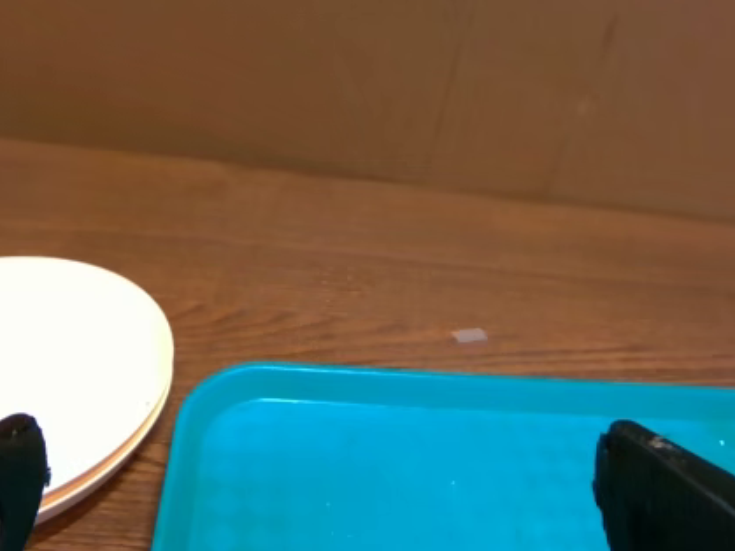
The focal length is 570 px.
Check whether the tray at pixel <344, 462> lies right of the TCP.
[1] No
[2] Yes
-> 2
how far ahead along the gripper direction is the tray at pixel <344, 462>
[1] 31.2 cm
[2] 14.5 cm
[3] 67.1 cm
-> 2
